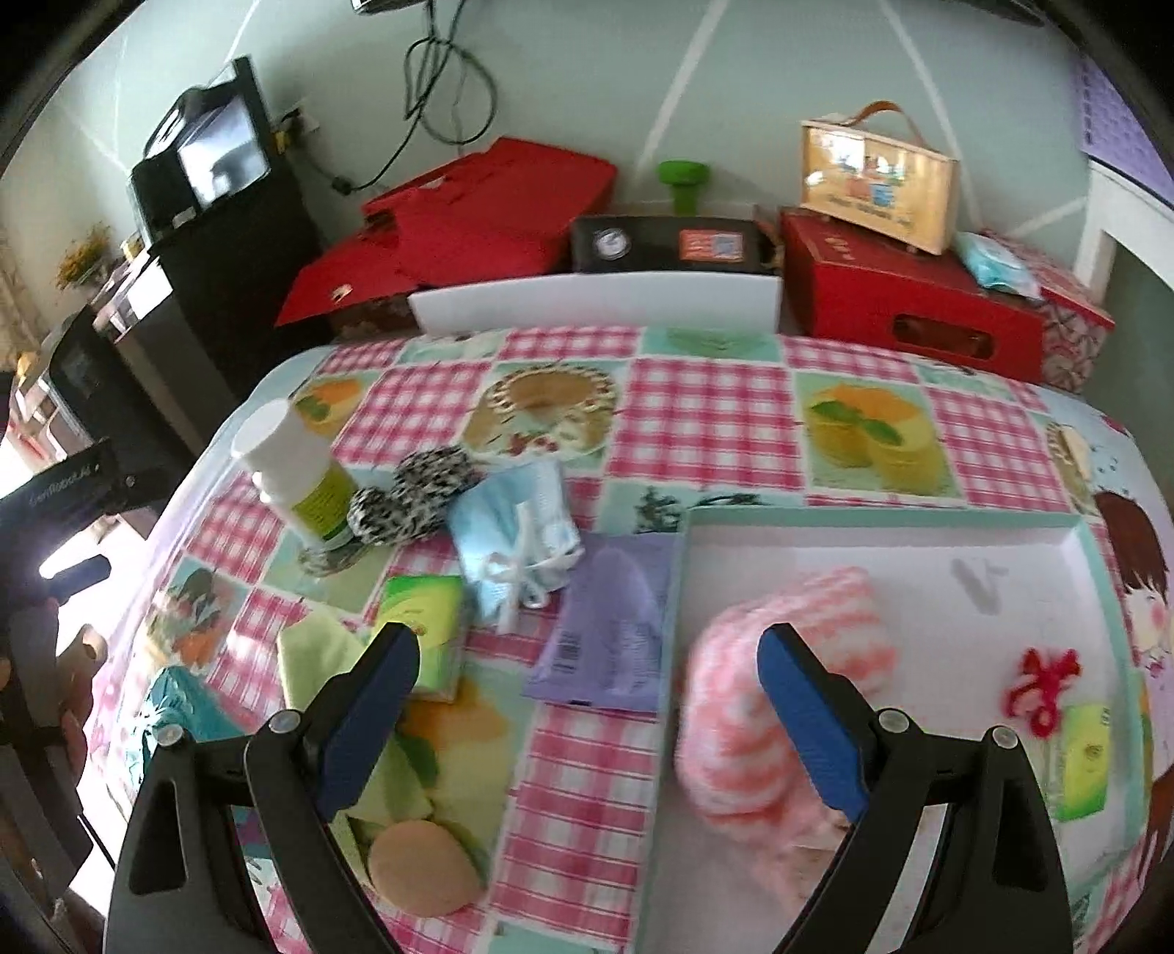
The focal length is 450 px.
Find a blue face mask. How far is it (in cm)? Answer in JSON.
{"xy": [511, 528], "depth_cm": 23.6}
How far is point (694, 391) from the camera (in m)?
0.31
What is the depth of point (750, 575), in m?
0.22
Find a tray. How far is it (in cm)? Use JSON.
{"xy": [797, 541], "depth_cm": 21.9}
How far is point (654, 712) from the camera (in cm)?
18.5
